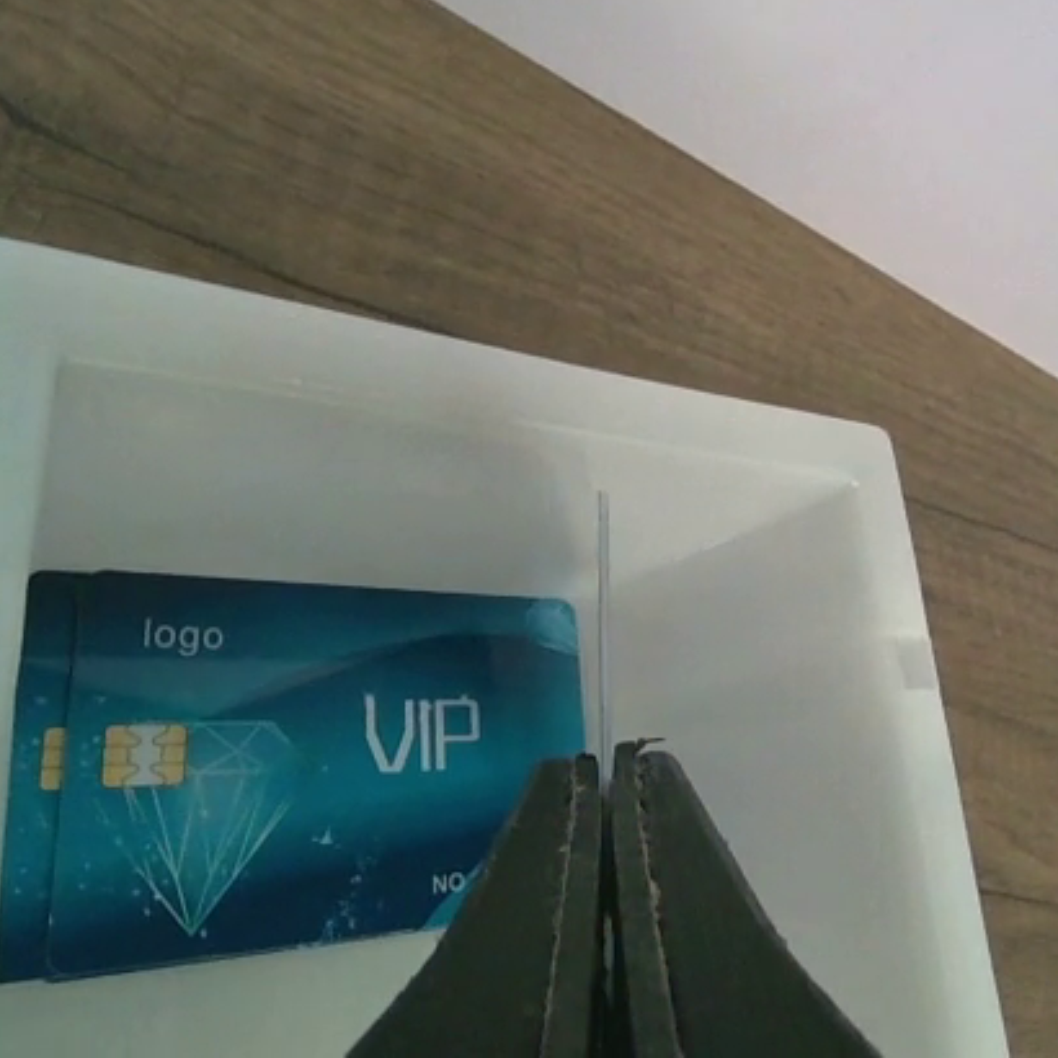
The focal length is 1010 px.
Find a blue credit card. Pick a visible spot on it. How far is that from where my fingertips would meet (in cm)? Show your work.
Where the fingertips would meet: pixel (607, 815), depth ≈ 9.5 cm
Blue credit card: pixel (290, 762), depth ≈ 15.3 cm
Ahead = object depth - fingertip depth = 15.3 - 9.5 = 5.8 cm
Right of the fingertips ≈ -4.8 cm
Down from the fingertips ≈ 1.3 cm
Straight-line distance = √(ahead² + right² + down²) = √(5.8² + (-4.8)² + 1.3²) = 7.6 cm
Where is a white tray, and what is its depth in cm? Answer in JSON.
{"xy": [107, 414], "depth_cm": 9.6}
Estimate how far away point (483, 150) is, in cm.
23.4
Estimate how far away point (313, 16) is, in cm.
22.0
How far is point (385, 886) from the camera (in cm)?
15.5
